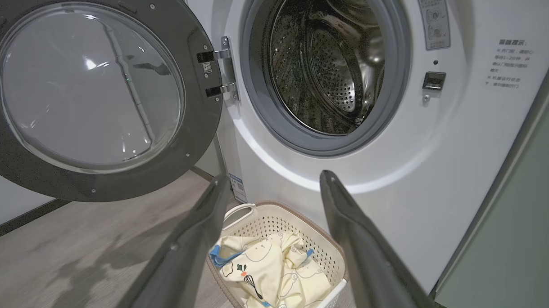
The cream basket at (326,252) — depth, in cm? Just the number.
48.2
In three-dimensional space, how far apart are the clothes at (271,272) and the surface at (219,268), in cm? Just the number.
11.0
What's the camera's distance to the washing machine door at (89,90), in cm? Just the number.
37.4
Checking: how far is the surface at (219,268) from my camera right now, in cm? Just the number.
45.6
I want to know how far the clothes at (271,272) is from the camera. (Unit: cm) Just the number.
43.4
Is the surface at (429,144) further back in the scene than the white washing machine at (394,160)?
No
